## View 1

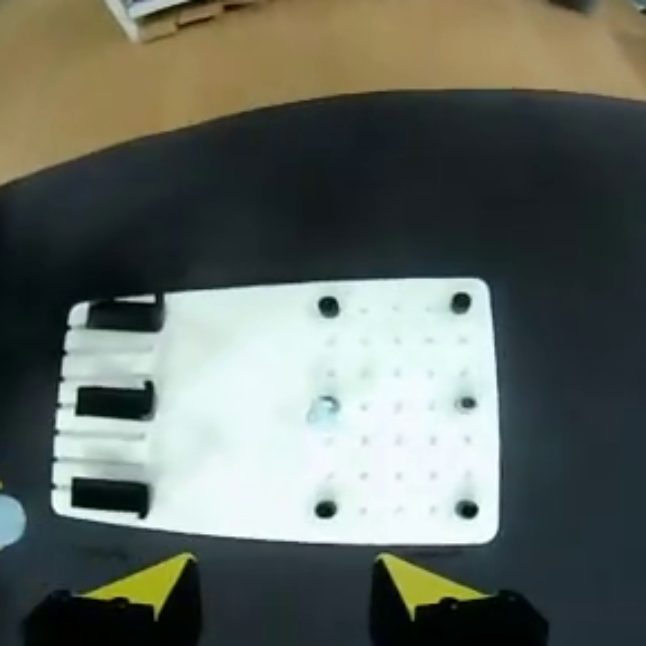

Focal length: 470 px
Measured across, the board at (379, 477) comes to 15.8cm.
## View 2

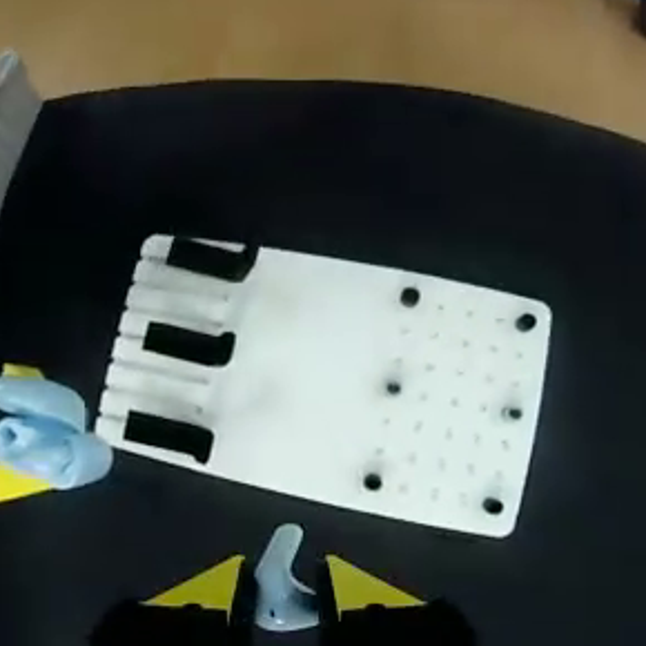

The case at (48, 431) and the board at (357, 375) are 19.1cm apart.
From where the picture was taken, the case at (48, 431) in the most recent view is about 16.8cm away.
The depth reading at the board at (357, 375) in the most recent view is 29.9cm.
